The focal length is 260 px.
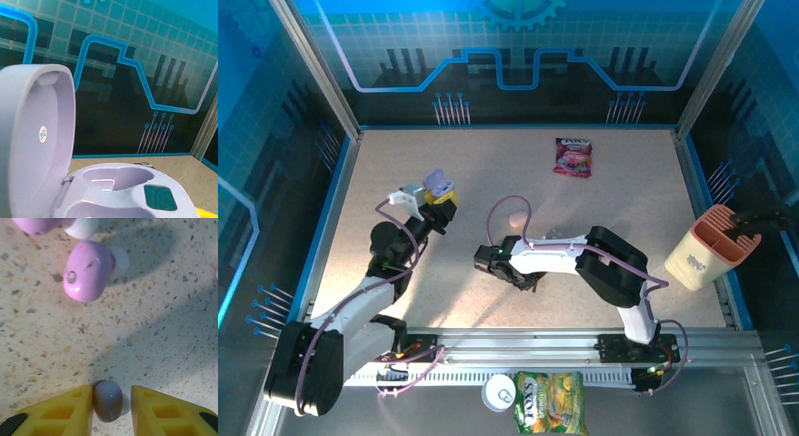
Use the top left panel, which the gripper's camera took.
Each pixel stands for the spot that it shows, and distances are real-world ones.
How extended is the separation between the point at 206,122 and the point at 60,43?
1.997 feet

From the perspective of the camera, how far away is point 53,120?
0.087 meters

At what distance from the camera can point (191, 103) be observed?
2.799 ft

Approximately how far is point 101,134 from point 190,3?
422 millimetres

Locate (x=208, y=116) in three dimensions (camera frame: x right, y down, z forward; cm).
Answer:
(35.7, 2.6, 91.7)

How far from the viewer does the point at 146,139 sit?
0.810 metres

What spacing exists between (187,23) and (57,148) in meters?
0.711

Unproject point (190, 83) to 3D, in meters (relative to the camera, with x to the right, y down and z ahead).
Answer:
(0.259, -0.079, 0.815)

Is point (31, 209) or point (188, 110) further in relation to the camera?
point (188, 110)

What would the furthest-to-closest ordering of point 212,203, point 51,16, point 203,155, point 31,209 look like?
point 203,155, point 212,203, point 51,16, point 31,209

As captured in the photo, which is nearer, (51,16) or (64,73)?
(64,73)

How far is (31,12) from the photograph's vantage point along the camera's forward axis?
50.8cm

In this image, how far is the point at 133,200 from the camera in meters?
0.068

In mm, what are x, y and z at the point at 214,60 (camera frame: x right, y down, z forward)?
(338, -156, 828)

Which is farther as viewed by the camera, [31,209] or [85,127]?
[85,127]

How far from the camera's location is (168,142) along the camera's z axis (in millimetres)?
871

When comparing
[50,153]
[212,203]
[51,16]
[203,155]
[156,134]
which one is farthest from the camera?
[203,155]

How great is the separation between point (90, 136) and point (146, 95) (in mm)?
197

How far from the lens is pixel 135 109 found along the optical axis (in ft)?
2.421

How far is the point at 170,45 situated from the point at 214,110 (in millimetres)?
332

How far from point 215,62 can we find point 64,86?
0.843m

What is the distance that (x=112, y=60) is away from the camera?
63.9cm

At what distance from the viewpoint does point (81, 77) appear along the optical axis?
0.613 meters
